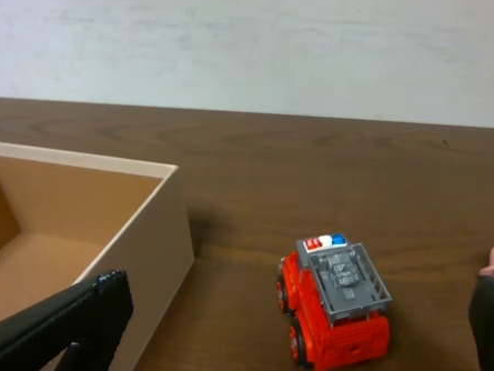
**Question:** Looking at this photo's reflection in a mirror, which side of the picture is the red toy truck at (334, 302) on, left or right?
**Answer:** left

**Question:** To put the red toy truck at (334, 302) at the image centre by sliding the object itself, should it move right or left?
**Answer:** left

